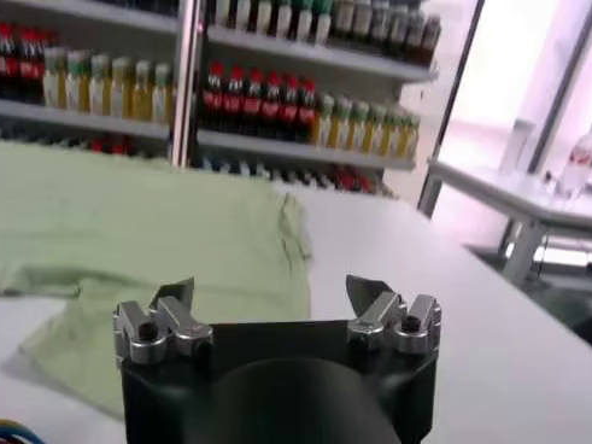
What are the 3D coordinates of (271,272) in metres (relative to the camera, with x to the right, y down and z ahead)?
(-0.028, 0.056, 0.446)

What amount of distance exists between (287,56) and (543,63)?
1439 mm

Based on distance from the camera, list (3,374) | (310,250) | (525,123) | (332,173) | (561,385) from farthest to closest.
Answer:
(332,173), (525,123), (310,250), (561,385), (3,374)

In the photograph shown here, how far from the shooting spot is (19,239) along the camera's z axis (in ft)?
1.291

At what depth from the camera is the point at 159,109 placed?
138.6cm

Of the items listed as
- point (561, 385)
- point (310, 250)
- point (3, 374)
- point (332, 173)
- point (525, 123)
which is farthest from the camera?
point (332, 173)

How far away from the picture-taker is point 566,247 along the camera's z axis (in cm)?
258.6

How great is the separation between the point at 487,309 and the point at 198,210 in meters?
0.385

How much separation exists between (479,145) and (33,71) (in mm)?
2145

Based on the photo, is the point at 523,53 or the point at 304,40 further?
the point at 523,53

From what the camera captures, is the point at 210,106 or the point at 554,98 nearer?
the point at 210,106

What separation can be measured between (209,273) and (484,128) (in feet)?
7.233

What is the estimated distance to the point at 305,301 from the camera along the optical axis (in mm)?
403

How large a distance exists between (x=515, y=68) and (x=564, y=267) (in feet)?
4.439

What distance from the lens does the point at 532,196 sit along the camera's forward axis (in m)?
1.043

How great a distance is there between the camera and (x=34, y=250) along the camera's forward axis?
384 millimetres

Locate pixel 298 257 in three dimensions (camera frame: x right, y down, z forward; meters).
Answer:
(0.002, 0.043, 0.478)

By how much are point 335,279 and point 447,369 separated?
151mm

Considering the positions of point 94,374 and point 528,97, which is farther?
point 528,97

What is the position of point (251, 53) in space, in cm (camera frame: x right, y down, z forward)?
(-18.4, -68.7, 160.7)

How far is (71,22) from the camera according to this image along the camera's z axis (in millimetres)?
1459

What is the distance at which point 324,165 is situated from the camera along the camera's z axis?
177.3 centimetres

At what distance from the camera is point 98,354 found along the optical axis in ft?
0.934
